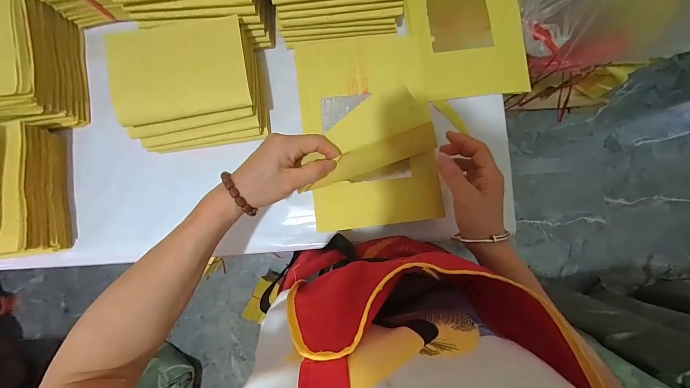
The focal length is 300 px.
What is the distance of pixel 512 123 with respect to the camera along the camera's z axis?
1.322 metres

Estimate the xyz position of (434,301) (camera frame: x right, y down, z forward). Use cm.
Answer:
(7.3, 8.8, 24.0)

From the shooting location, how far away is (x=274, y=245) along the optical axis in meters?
0.411

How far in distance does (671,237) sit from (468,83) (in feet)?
5.061

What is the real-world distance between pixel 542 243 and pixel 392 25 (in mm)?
1277

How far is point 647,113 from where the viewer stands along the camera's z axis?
1283 mm

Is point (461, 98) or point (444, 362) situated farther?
point (461, 98)

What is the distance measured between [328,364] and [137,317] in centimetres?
18.9

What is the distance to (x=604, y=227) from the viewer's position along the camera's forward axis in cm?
127.4

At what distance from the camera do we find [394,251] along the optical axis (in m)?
0.349

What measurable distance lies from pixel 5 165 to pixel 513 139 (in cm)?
154.4

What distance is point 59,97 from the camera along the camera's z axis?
0.395m

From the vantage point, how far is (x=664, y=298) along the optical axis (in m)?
1.271

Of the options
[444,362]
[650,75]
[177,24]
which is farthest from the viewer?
[650,75]

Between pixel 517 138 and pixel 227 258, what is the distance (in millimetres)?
1387

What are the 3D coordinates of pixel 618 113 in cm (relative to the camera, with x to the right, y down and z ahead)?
(120.4, -35.6, 129.9)

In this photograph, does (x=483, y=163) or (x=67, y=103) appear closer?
(x=483, y=163)

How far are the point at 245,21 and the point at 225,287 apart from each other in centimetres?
117.8

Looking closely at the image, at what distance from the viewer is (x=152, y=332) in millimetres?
255

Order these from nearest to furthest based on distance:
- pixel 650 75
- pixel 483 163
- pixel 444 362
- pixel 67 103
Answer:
1. pixel 444 362
2. pixel 483 163
3. pixel 67 103
4. pixel 650 75

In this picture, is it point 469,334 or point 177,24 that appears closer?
point 469,334

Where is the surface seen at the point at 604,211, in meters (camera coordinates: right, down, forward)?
(1.128, 0.074, 1.284)

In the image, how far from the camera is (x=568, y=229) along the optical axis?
51.12 inches
